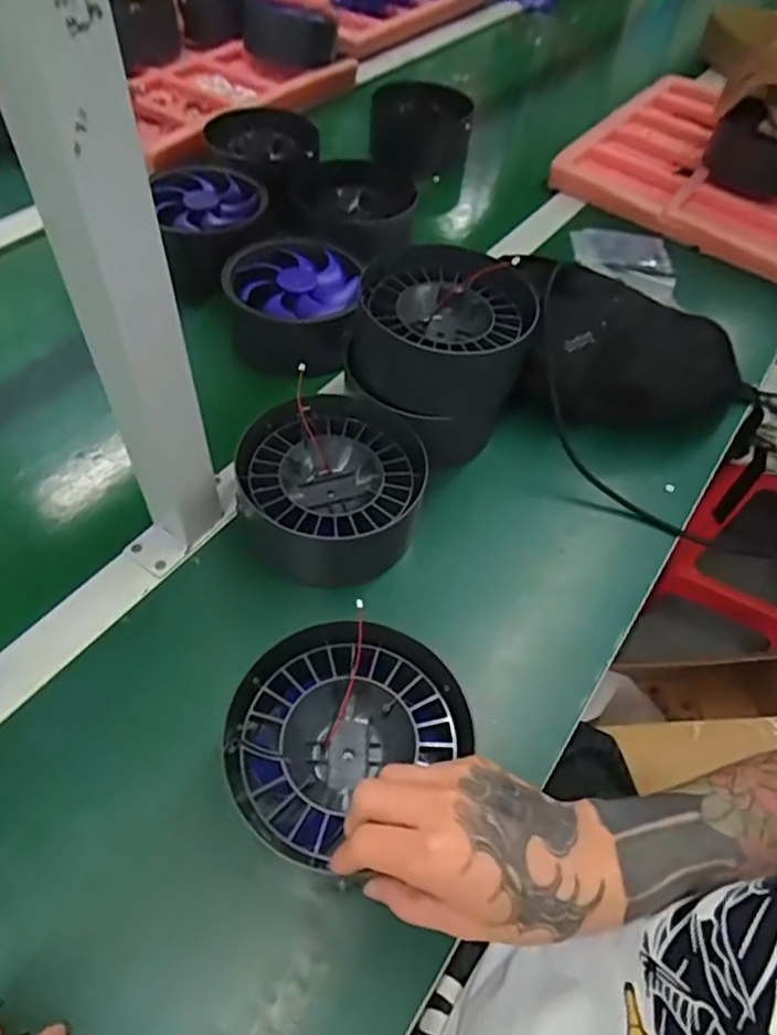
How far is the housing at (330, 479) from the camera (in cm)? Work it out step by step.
Opposite edges: (234, 468), (428, 468)
Real span ~ 15.0 cm
Span in the image = 428 - 234 = 194 px
Focal length ~ 660 px
Distance from the camera = focal length * real span / span in the image = 660 * 15.0 / 194 = 51.0 cm
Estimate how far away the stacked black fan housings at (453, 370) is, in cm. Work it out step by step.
Opposite edges: (442, 245), (442, 469)
Real span ~ 18.4 cm
Span in the image = 469 - 245 = 224 px
Distance from the camera = focal length * real span / span in the image = 660 * 18.4 / 224 = 54.2 cm
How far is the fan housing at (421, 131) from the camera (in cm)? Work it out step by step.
Opposite edges: (369, 129), (471, 129)
Real span ~ 14.2 cm
Span in the image = 471 - 369 = 102 px
Distance from the camera = focal length * real span / span in the image = 660 * 14.2 / 102 = 91.9 cm
